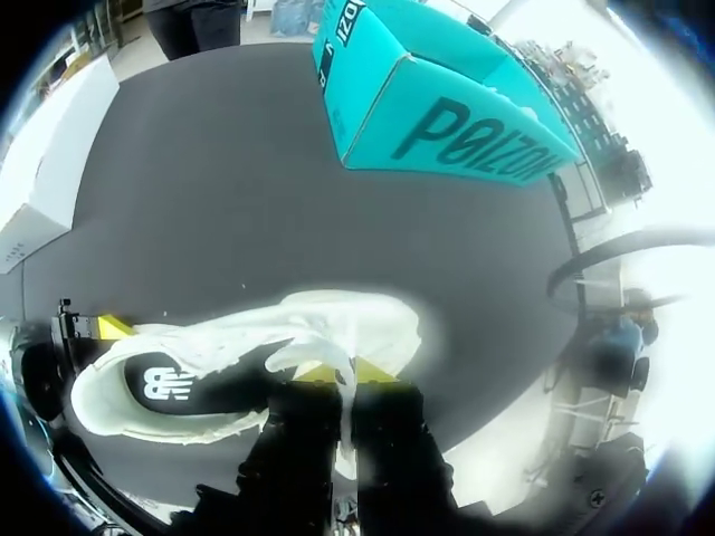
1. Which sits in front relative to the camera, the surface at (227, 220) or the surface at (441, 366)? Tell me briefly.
The surface at (227, 220), I think.
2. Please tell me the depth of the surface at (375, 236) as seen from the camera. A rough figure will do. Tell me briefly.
Close to 25cm.
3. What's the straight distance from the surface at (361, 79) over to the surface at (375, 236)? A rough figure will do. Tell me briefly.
roughly 16cm
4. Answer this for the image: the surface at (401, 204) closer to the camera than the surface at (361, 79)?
no
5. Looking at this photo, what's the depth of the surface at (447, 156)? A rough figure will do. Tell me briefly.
Close to 25cm.
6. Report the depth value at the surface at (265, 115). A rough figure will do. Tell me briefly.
Maybe 23cm.
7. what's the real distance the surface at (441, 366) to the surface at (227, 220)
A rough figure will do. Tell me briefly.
It comes to 29cm.
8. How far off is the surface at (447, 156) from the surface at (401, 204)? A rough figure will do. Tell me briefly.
About 9cm.
